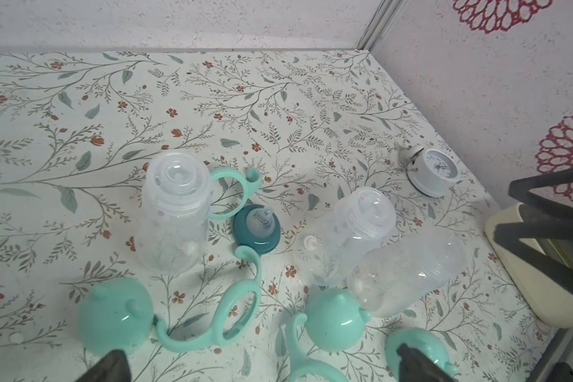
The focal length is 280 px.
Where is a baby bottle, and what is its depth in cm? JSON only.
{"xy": [349, 231], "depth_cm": 29.9}
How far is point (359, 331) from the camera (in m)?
0.323
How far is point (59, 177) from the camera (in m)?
0.336
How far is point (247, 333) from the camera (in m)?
0.322
